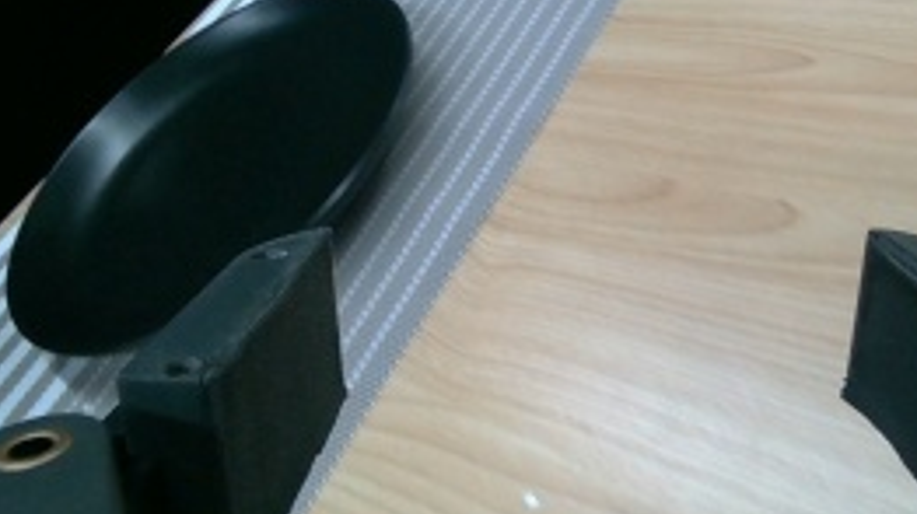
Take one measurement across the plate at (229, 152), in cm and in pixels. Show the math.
Real span ≈ 20.7 cm
Opposite edges: (7, 283), (409, 42)
Span in the image = √((409 - 7)² + (283 - 42)²) = 469 px
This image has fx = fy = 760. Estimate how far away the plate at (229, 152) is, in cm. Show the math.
Depth = focal length × real span / span in the image = 760 × 20.7 / 469 = 33.5 cm
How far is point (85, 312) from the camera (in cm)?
31.9
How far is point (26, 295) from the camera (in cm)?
32.6
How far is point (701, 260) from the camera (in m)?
0.229
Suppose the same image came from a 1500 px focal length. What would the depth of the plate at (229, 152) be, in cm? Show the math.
Depth = focal length × real span / span in the image = 1500 × 20.7 / 469 = 66.2 cm
